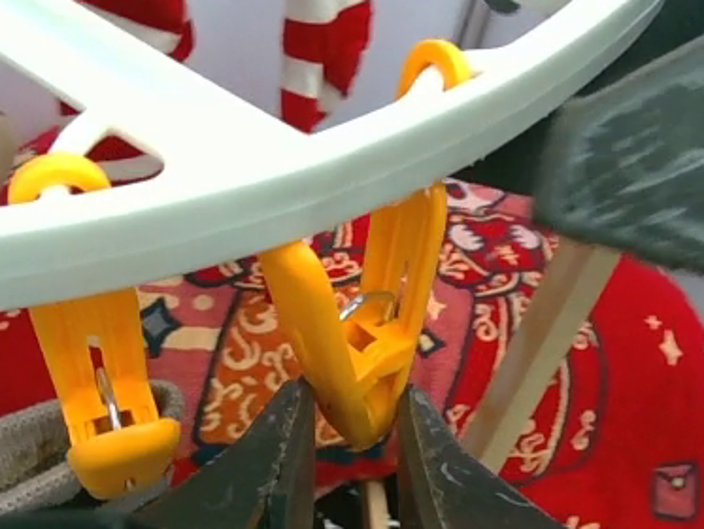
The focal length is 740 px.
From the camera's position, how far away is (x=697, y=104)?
72mm

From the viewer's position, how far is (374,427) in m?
0.138

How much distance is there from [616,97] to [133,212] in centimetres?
5.5

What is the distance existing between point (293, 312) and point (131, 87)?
3.9 cm

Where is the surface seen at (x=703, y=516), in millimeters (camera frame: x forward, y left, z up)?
(543, -270, -193)

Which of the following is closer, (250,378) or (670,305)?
(250,378)

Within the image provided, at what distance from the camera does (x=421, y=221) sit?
0.127 metres

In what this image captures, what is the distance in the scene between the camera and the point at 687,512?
542mm

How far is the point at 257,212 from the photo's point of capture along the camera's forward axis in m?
0.095

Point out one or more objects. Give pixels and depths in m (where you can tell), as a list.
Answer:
- outer ring (238, 174)
- orange clip (367, 325): 0.134 m

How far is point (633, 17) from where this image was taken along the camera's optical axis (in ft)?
0.421

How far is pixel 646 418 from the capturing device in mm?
531

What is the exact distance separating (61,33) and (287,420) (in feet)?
0.219

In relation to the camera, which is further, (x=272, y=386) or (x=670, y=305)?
(x=670, y=305)

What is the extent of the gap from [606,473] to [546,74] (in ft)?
1.584

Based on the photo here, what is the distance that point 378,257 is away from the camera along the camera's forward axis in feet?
0.437

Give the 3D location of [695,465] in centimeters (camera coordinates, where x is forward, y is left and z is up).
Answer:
(54.3, -26.3, -15.4)

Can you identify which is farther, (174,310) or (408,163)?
(174,310)
